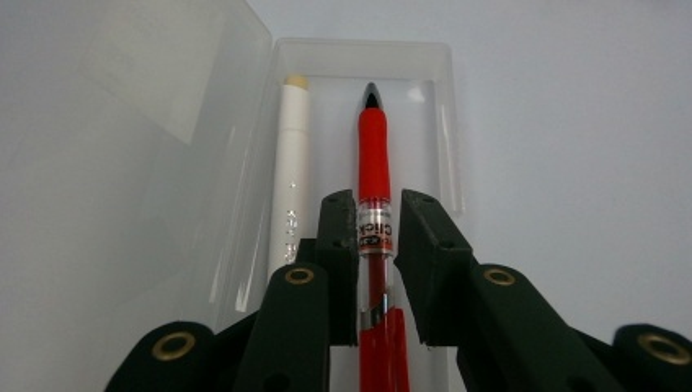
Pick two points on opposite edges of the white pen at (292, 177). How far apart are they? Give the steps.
Physical span ~ 1.2 cm
Endpoints: (274, 176), (307, 178)
Span in the image = sqrt((307 - 274)**2 + (178 - 176)**2) = 33 px
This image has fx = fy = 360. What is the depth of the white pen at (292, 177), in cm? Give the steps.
Depth = focal length * physical span / span in the image = 360 * 1.2 / 33 = 13.1 cm
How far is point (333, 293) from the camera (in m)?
0.077
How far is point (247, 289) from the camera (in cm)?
12.4
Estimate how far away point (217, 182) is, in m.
0.128
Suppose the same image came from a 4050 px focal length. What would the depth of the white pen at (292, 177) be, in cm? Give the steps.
Depth = focal length * physical span / span in the image = 4050 * 1.2 / 33 = 147.3 cm
